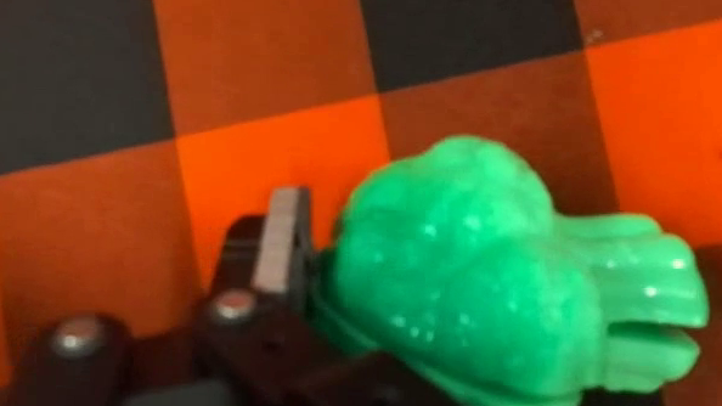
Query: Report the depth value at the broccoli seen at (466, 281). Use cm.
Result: The camera is 14 centimeters from the broccoli seen at (466, 281).
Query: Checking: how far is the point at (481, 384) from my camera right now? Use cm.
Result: The point at (481, 384) sits about 14 centimeters away.
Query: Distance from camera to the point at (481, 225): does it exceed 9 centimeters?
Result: yes
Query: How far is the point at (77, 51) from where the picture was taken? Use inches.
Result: It's 7 inches away.
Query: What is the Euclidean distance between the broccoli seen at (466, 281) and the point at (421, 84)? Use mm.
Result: They're about 52 millimeters apart.
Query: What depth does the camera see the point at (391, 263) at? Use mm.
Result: Roughly 148 millimeters from the viewpoint.
